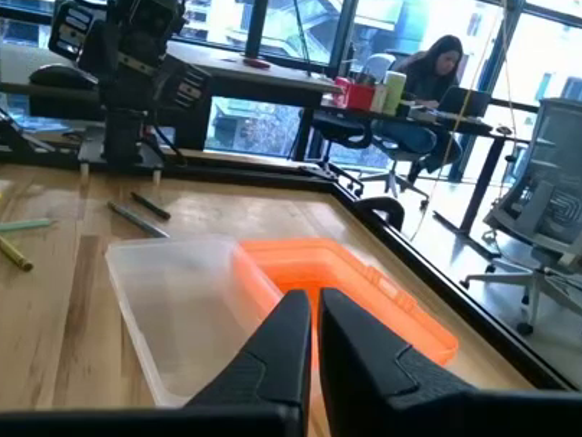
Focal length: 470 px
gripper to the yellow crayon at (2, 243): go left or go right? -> The yellow crayon at (2, 243)? left.
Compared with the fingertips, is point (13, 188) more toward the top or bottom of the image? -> Point (13, 188) is closer to the top edge than the fingertips.
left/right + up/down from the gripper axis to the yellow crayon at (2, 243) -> Go 26.8 cm to the left and 11.7 cm down.
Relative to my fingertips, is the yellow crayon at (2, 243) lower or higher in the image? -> The yellow crayon at (2, 243) is higher in the image.
